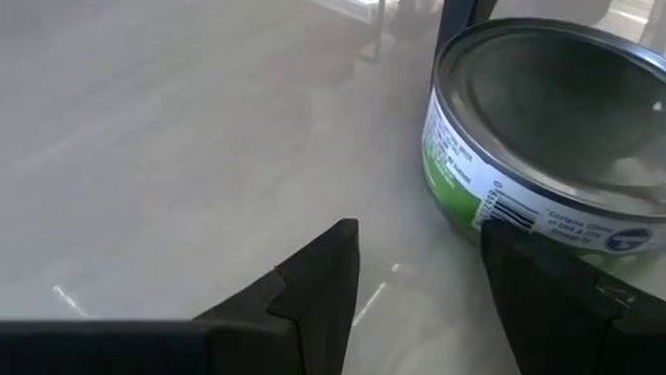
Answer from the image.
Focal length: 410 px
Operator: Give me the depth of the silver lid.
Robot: 10.5 centimeters
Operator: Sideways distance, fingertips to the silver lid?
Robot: right by 4.0 centimeters
